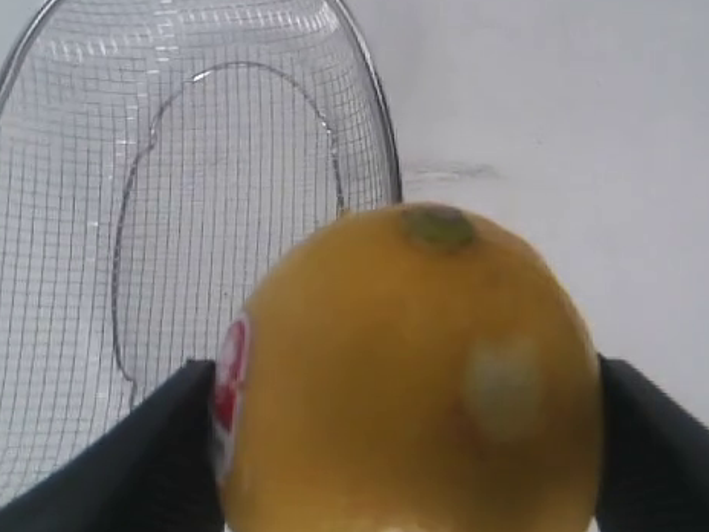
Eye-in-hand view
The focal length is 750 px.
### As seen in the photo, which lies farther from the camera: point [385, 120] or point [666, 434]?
point [385, 120]

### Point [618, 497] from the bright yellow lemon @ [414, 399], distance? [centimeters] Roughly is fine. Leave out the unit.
3

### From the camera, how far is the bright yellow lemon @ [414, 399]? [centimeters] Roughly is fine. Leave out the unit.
10

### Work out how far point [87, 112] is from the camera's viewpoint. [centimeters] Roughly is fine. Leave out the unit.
39

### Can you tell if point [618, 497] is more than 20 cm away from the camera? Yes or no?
No.

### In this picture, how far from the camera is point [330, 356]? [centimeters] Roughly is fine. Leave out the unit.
10

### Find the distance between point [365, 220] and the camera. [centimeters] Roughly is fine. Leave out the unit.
11

